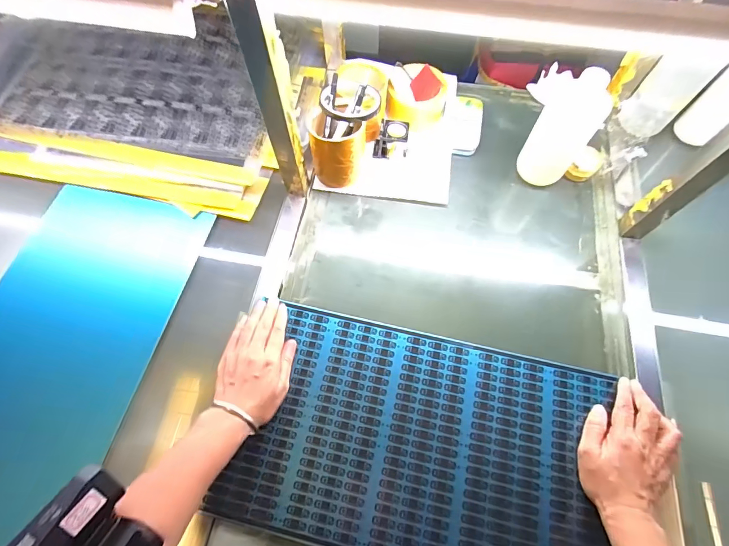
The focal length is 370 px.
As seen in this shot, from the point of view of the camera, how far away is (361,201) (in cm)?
57.5

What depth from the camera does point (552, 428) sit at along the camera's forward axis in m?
0.44

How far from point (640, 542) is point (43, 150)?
3.086 feet

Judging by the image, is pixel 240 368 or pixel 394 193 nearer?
pixel 240 368

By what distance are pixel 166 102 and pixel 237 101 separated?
0.12 meters

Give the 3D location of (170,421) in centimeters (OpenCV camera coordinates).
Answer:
(-25.1, 19.2, 47.6)

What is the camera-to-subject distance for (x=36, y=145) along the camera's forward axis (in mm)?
605

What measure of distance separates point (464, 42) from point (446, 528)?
1.62 metres

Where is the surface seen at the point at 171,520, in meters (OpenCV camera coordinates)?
(-0.164, 0.210, 0.312)

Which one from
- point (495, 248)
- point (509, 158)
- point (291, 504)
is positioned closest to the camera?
point (291, 504)

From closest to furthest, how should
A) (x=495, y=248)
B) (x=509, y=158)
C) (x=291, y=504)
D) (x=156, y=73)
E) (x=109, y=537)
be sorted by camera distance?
(x=109, y=537) → (x=291, y=504) → (x=495, y=248) → (x=509, y=158) → (x=156, y=73)

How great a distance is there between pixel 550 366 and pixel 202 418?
0.42 metres

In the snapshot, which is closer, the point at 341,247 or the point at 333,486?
the point at 333,486

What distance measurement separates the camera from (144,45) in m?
0.71

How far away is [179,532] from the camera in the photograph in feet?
1.04

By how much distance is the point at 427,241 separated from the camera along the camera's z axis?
54.4cm

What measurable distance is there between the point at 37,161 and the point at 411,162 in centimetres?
60.1

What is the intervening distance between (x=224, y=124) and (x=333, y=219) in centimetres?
26.1

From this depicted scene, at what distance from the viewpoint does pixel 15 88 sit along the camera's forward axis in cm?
66.1

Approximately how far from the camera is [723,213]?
736 mm

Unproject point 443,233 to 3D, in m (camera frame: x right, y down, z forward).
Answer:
(0.118, -0.059, 0.550)

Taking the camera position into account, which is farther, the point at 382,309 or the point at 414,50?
the point at 414,50

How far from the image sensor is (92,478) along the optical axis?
0.898ft
